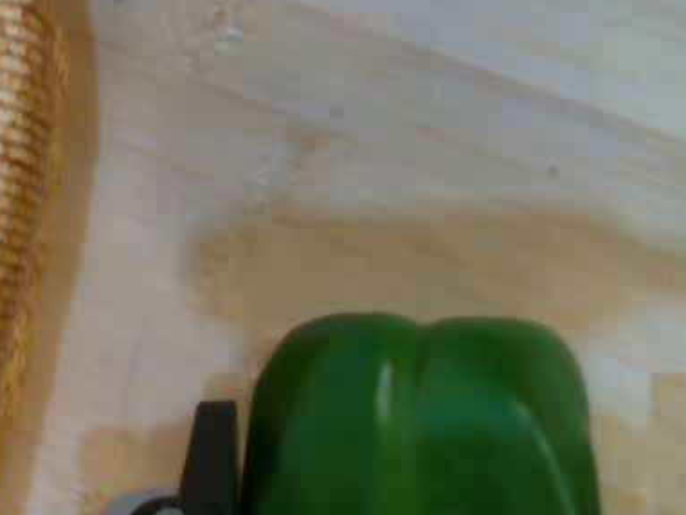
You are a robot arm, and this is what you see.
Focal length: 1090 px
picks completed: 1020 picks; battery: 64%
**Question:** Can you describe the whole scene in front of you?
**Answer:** A shiny green bell pepper is at the bottom of the view, over a light wood-grained surface with soft brownish shadows. Part of a woven, tan item shows along the left edge, and a dark piece is just left of the pepper.

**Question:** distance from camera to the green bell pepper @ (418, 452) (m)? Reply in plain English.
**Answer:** Looks like 0.180m.

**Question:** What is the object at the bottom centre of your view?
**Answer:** It is a green bell pepper.

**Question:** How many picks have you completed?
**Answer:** 1020 picks

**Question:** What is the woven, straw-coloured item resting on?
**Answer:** It is resting on a pale, wood-grained surface.

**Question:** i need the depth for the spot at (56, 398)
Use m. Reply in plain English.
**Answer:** Close to 0.251m.

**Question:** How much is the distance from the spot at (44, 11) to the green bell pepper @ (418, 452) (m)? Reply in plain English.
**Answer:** 0.099m or so.

